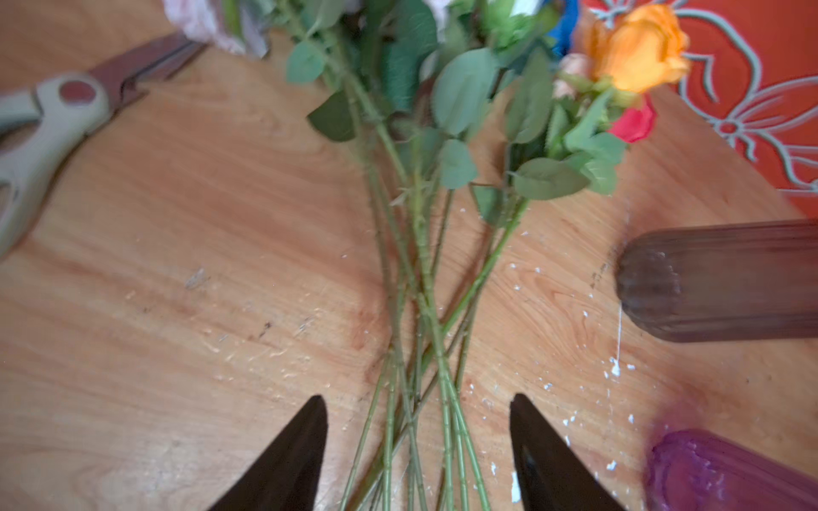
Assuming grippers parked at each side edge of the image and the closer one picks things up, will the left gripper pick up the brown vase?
no
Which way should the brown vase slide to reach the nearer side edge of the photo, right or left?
right
